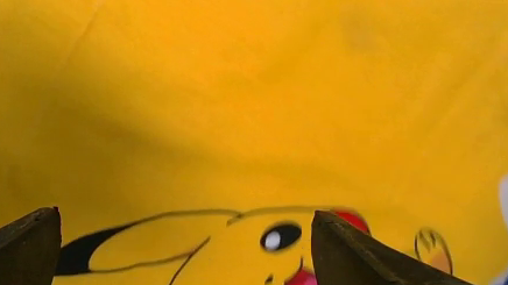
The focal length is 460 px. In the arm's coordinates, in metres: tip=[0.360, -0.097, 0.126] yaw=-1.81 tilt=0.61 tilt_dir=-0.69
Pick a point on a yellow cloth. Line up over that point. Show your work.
Yellow cloth: pixel (233, 51)
Going straight down, the gripper lands at: (132, 135)
Gap right in the image: about 0.057 m
Gap up in the image: about 0.043 m
Image right, in the arm's axes = (cos(yaw), sin(yaw)) = (cos(-1.81), sin(-1.81)) = (-0.237, -0.972)
Image up, in the arm's axes = (-sin(yaw), cos(yaw)) = (0.972, -0.237)
Move = gap right * image right + gap up * image up = 0.057 * (-0.237, -0.972) + 0.043 * (0.972, -0.237) = (0.028, -0.066) m
Goal = tip + move = (0.360, -0.097) + (0.028, -0.066) = (0.388, -0.163) m
Distance to move = sqrt(0.028^2 + (-0.066)^2) = 0.072 m
Lined up to begin with (within 0.02 m)? 0.072 >= 0.02, so no
